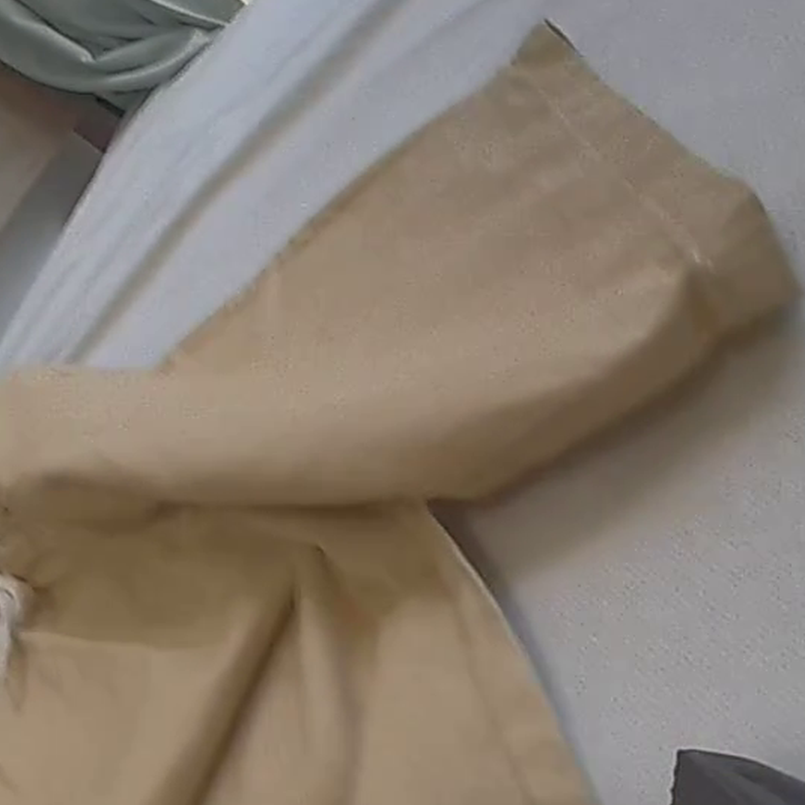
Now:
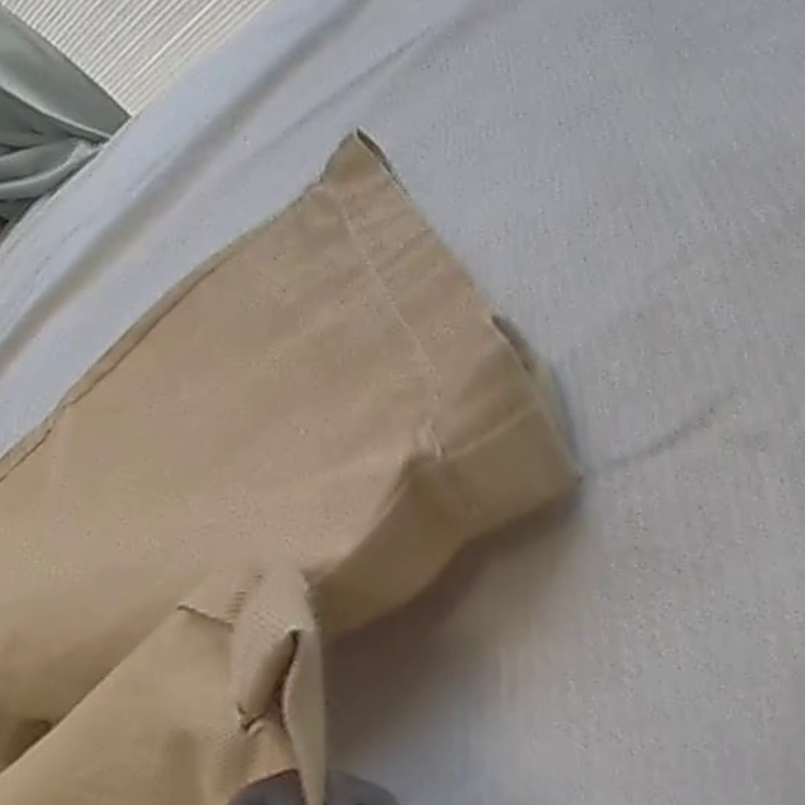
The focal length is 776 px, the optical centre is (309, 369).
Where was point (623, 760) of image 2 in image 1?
out of view
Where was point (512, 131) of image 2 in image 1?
[698, 25]
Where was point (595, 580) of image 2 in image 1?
out of view
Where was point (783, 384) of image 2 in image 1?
out of view
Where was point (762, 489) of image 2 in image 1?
out of view
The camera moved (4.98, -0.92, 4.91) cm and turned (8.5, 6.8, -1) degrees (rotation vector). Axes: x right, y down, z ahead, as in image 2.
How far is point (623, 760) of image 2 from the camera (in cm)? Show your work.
In image 1: out of view, so can't triangulate
Depth ~ 9.6 cm
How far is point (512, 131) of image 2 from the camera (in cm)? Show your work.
In image 1: (698, 25)
Lens distortion: too large to triangulate
Depth ~ 23.9 cm
